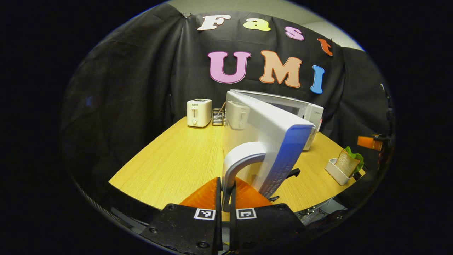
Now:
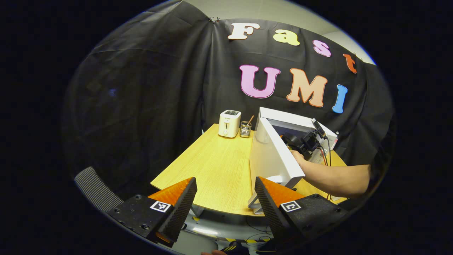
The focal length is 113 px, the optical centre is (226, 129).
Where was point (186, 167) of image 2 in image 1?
[147, 162]
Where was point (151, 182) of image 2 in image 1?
[109, 181]
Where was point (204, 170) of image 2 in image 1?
[166, 164]
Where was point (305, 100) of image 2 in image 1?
[281, 81]
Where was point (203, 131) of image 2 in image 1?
[172, 124]
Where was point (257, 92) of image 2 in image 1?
[228, 78]
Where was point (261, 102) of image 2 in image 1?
[232, 86]
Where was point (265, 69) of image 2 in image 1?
[235, 54]
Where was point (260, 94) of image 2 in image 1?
[231, 79]
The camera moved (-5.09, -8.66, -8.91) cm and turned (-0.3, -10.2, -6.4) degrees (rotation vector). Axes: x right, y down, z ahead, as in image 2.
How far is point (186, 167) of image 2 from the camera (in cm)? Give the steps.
Match in image 1: (147, 162)
Lens distortion: too large to triangulate
Depth by eye ~ 41.8 cm
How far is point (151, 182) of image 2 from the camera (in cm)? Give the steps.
Match in image 1: (109, 181)
Lens distortion: too large to triangulate
Depth by eye ~ 29.2 cm
